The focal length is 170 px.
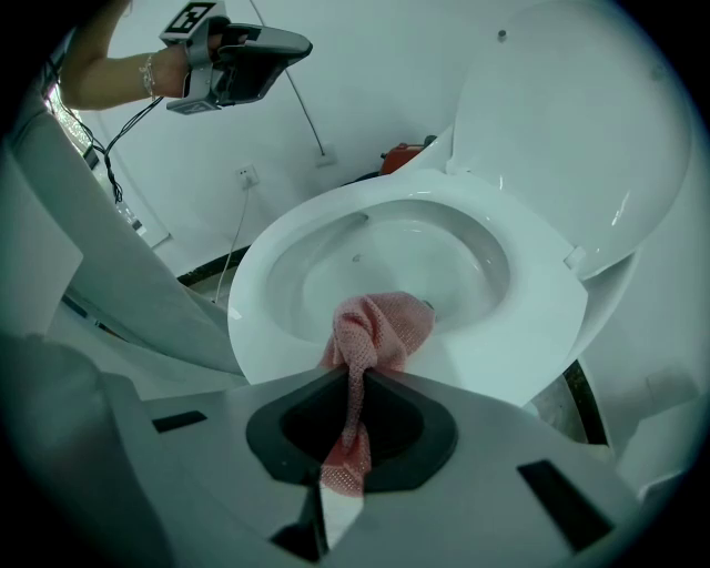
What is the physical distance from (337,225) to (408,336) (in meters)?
0.267

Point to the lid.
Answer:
[577, 132]

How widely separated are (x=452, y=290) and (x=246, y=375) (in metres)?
0.364

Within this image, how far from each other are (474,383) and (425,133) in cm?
102.3

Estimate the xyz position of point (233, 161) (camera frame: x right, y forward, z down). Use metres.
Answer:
(-0.506, 0.510, -0.508)

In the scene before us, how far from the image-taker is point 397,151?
473mm

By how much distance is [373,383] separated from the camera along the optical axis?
0.083 meters

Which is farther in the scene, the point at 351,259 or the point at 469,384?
the point at 351,259

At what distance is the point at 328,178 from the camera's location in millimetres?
703

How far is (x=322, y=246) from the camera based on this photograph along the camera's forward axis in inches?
12.25

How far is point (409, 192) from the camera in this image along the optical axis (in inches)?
10.35

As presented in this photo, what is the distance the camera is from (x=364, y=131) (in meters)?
0.586

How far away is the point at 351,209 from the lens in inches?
10.03

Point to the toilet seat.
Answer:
(533,322)

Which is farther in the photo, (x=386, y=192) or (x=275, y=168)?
(x=275, y=168)

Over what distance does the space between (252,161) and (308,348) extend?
0.801 metres

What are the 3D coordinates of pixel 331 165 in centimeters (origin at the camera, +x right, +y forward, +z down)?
(-11.1, 66.3, -53.5)

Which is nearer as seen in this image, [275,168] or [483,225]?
[483,225]

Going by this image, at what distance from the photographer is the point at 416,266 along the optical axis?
36.2 cm
